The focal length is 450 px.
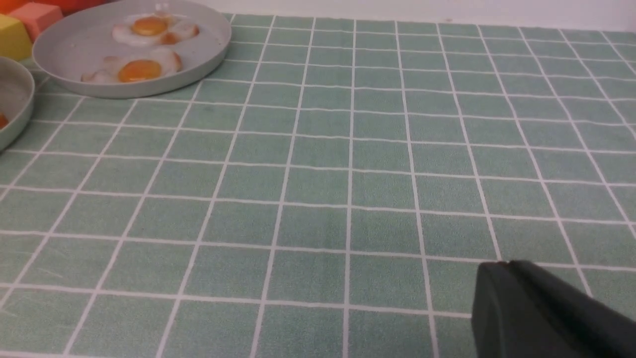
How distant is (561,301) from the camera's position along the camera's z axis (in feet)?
0.30

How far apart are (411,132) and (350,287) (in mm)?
168

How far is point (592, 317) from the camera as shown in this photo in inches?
3.40

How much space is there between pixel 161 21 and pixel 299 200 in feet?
1.02

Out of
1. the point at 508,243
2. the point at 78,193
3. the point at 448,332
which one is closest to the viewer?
the point at 448,332

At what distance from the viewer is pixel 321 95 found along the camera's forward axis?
1.394ft

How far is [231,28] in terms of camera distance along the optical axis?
0.47 m

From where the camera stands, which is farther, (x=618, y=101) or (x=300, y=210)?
(x=618, y=101)

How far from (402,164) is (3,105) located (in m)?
0.35

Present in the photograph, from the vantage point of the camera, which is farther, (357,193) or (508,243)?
(357,193)

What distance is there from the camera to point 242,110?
0.40m

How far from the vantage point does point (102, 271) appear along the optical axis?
27.6 cm

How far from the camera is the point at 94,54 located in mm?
459

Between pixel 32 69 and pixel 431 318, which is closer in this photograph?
pixel 431 318

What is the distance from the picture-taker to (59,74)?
42.5 cm

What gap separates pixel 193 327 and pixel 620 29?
1.910ft

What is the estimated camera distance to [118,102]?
409 millimetres

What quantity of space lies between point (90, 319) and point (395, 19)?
459 mm

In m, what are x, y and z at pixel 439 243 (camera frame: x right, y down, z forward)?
(0.074, 0.037, 0.297)

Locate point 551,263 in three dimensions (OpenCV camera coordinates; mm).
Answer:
(142, 48, 288)

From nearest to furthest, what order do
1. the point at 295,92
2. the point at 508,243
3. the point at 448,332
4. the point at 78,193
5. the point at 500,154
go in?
the point at 448,332 < the point at 508,243 < the point at 78,193 < the point at 500,154 < the point at 295,92

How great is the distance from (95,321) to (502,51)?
0.46 metres

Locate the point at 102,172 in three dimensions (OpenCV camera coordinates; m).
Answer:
(-0.169, -0.011, 0.341)
